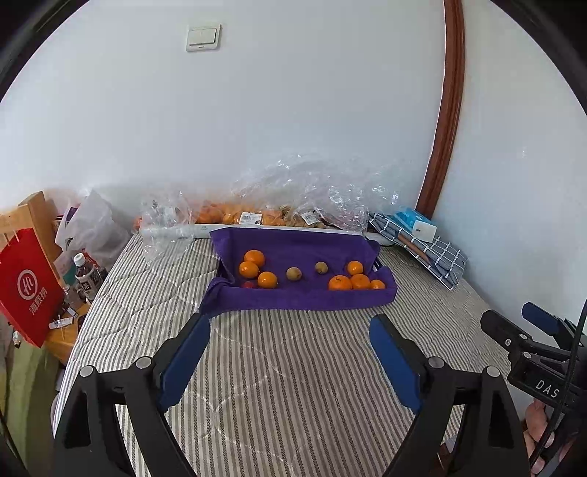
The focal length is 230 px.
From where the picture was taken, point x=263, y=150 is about 58.4 cm away.
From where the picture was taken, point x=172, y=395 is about 6.2 cm away.
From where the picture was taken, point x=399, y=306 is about 39.9 cm away.
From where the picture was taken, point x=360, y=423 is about 21.2 cm away.
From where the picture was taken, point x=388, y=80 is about 49.8 cm away.
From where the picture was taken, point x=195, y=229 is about 50.1 cm away.
